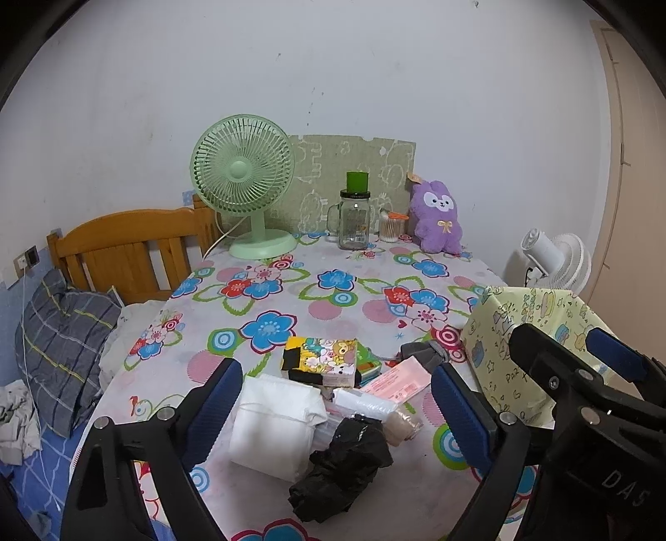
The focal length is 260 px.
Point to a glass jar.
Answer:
(354, 221)

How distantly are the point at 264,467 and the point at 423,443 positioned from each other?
0.493 feet

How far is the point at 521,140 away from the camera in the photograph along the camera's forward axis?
1.940 ft

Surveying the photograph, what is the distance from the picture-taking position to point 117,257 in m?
0.672

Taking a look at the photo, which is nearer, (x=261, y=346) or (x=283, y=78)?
(x=261, y=346)

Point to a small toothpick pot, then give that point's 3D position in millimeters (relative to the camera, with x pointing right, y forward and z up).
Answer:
(391,227), at (149, 659, 169)

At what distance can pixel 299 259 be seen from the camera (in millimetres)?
567

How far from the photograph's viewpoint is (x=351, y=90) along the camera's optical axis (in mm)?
536

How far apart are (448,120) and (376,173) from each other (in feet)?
0.951

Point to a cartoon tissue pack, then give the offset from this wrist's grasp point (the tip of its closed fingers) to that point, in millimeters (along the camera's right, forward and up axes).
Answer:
[323,358], offset (-12, 119, -32)

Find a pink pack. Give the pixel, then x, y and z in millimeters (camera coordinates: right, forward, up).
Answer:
(396, 381), at (63, 251, -94)

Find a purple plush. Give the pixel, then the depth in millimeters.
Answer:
[437, 219], 607 millimeters

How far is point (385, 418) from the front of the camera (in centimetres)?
21.4

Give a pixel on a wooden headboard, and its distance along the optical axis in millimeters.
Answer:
(125,241), 651 millimeters

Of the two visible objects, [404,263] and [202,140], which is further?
[404,263]

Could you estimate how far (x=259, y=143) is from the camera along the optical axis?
1.345 ft

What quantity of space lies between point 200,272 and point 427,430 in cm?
52.0

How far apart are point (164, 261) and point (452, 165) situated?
0.966 meters

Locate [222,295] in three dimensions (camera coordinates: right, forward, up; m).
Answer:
(-0.206, 0.433, -0.008)

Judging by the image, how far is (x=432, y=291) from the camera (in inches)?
18.11

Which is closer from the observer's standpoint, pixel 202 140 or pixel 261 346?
pixel 261 346

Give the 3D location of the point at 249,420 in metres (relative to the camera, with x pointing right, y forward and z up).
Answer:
(-0.073, 0.189, -0.109)

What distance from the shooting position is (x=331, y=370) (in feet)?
0.763
